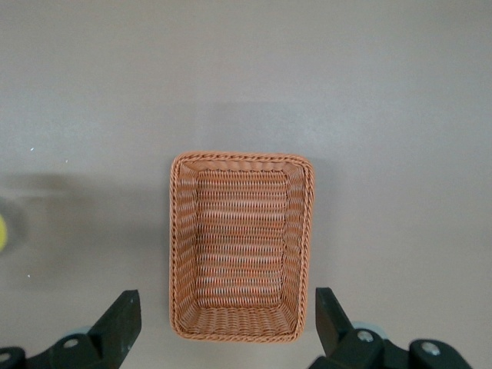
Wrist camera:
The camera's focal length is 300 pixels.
Would you mind estimating how wide the basket at (241, 207) is? Answer in centimeters. 24.1 cm
The basket at (241, 207) — depth? Answer in centimeters. 56.6 cm
